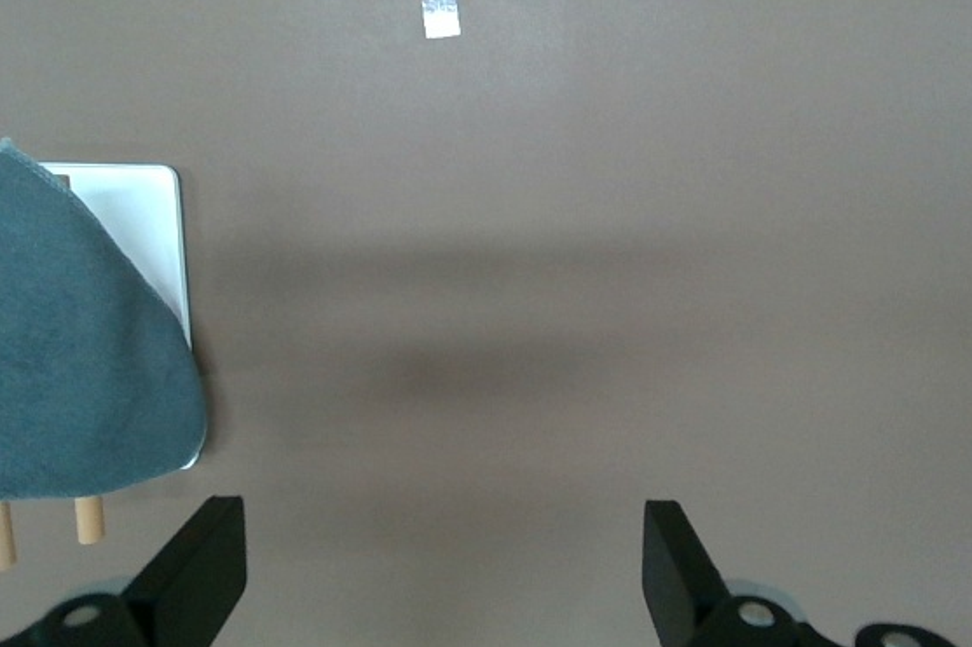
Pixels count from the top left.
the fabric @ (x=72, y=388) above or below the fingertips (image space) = above
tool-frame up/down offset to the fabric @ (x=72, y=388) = down: 41 millimetres
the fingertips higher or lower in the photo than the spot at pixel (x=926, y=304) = lower
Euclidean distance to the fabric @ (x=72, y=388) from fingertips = 352 millimetres
